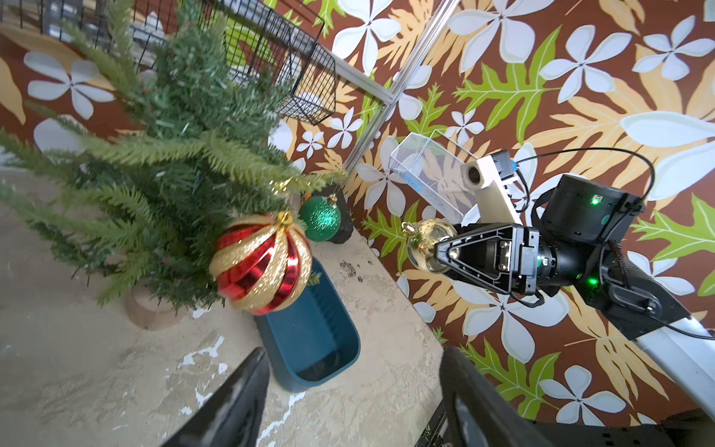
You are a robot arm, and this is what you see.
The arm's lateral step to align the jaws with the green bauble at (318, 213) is 0.047 meters left.
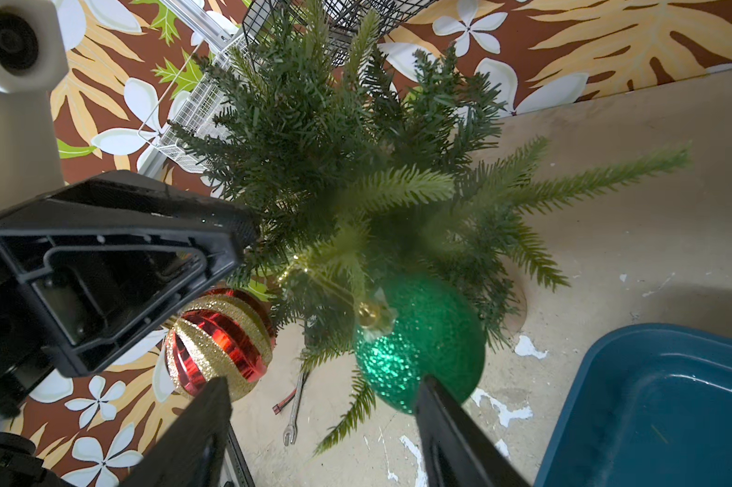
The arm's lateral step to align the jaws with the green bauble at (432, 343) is 0.042 meters right.
